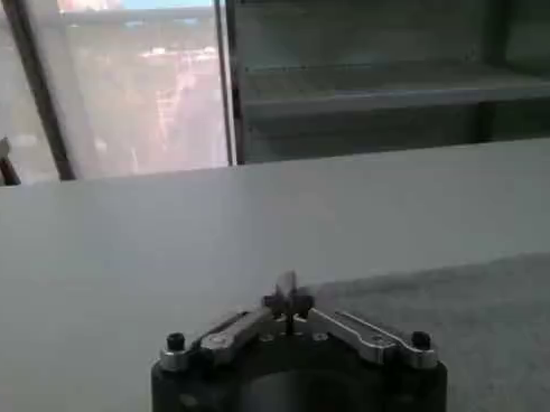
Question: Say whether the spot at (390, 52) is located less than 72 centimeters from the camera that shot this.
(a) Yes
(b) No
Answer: b

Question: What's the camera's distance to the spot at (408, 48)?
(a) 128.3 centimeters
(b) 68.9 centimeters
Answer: a

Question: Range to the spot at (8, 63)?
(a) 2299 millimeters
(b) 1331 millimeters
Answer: b

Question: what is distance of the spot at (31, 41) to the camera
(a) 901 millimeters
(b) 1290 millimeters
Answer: b

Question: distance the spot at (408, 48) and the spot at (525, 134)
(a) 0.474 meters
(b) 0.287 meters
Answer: a

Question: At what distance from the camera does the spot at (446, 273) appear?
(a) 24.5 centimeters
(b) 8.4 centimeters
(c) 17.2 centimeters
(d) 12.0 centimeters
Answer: a

